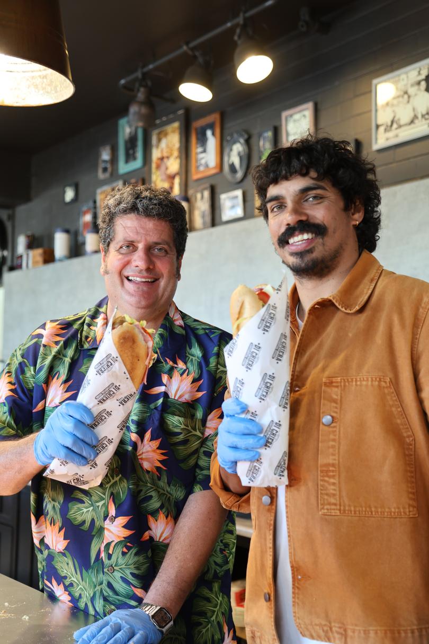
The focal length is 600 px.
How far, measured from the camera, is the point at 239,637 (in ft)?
8.95

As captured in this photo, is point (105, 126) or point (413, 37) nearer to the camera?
point (413, 37)

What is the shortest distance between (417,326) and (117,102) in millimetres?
4698

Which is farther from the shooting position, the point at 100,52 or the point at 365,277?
the point at 100,52

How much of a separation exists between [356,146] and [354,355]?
2.58 m

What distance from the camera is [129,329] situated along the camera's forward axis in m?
1.35

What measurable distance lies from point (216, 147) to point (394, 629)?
154 inches

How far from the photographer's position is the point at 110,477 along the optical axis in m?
1.47

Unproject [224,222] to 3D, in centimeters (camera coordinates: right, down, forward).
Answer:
(7, -73, 447)

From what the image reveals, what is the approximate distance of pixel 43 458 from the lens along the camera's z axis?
1365mm

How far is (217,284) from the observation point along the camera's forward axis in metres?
4.08

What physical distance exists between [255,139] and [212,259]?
3.01ft

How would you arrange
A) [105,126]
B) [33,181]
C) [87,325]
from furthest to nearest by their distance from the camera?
1. [33,181]
2. [105,126]
3. [87,325]

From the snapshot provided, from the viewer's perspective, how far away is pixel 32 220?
6.82 m

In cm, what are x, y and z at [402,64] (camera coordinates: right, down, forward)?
(103, -141, 331)

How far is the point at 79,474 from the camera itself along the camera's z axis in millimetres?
1341

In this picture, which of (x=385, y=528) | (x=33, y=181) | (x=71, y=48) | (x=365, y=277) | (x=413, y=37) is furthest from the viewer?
(x=33, y=181)

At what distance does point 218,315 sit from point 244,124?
4.67ft

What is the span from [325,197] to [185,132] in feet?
11.6

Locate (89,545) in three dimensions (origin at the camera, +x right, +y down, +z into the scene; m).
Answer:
(-0.30, 0.54, 1.46)

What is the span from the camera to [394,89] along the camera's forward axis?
3318mm

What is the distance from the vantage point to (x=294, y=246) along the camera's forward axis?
1455 millimetres

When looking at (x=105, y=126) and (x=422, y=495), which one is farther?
(x=105, y=126)
